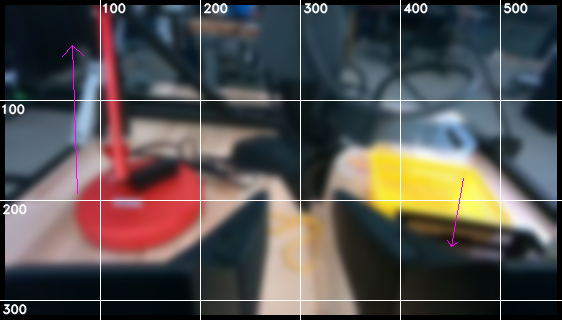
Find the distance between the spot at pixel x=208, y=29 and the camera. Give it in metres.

1.442 m

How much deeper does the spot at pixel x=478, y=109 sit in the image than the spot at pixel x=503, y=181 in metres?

2.414 m

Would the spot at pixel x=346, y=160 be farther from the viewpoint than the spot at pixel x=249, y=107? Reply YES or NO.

NO

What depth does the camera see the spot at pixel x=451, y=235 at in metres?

0.320 m

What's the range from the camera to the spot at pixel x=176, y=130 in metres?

0.526 m

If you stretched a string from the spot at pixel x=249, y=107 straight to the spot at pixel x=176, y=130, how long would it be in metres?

0.153 m

